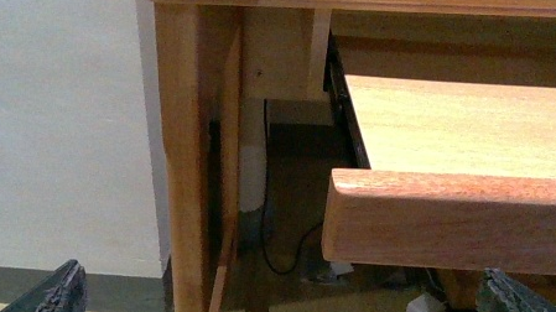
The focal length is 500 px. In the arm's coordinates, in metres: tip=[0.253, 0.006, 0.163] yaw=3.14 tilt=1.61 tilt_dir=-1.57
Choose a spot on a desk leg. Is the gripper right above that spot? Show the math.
Desk leg: at (186, 248)
Where the gripper would land: below the image
Error right in the image ~ -0.060 m
Error up in the image ~ 0.366 m
Image right, in the arm's axes = (cos(yaw), sin(yaw)) = (cos(3.14), sin(3.14)) = (-1.000, 0.002)
Image up, in the arm's axes = (-sin(yaw), cos(yaw)) = (-0.002, -1.000)
Move = error right * image right + error up * image up = -0.060 * (-1.000, 0.002) + 0.366 * (-0.002, -1.000) = (0.059, -0.366) m
Goal = tip + move = (0.253, 0.006) + (0.059, -0.366) = (0.312, -0.360) m
Length of the move = sqrt(0.059**2 + (-0.366)**2) = 0.371 m
Lined up (within 0.02 m)? 0.371 >= 0.02, so no
